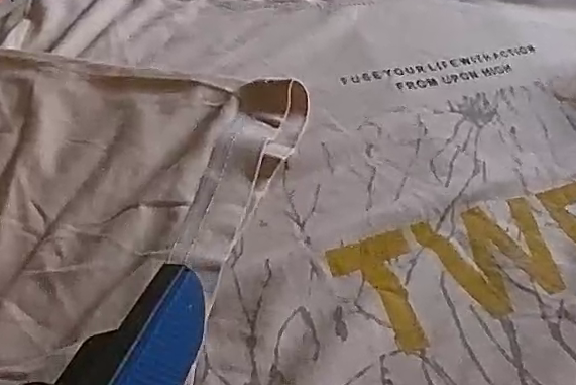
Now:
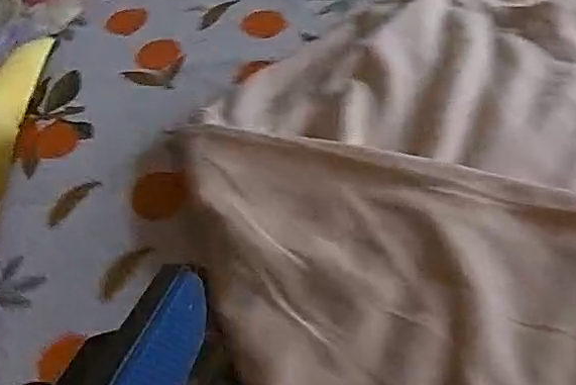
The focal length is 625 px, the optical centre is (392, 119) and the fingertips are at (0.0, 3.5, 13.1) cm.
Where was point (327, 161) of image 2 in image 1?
out of view
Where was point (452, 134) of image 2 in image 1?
[70, 44]
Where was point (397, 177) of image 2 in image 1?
[21, 63]
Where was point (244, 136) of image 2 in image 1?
out of view
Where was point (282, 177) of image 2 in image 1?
out of view
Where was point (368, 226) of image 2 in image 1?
out of view
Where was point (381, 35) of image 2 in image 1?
out of view
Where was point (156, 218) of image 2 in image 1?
out of view
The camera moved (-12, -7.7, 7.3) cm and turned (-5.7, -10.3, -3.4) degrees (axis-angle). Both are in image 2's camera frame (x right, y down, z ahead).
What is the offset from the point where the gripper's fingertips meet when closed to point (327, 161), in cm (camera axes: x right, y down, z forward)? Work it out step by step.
Same point in image 1: out of view, so can't triangulate
Depth by eye ≈ 19.8 cm
Right of the camera = (x − centre x) × depth / focal length = (327 − 392) × 19.8 / 625 = -2.1 cm
Down from the camera = (y − centre y) × depth / focal length = (161 − 119) × 19.8 / 625 = 1.3 cm
From the fingertips = (right, down, depth) − fingertips = (-2.1, 1.3, 19.8) − (0.0, 3.5, 13.1) = (-2.1, -2.2, 6.7) cm
Between the fingers? no
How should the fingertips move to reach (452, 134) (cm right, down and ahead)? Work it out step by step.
Same point in image 1: (70, 44)
Lens distortion: too large to triangulate
Depth by eye ≈ 21.5 cm
Right of the camera = (x − centre x) × depth / focal length = (452 − 392) × 21.5 / 625 = 2.1 cm
Down from the camera = (y − centre y) × depth / focal length = (134 − 119) × 21.5 / 625 = 0.5 cm
From the fingertips = (right, down, depth) − fingertips = (2.1, 0.5, 21.5) − (0.0, 3.5, 13.1) = (2.1, -3.0, 8.4) cm
Between the fingers? no
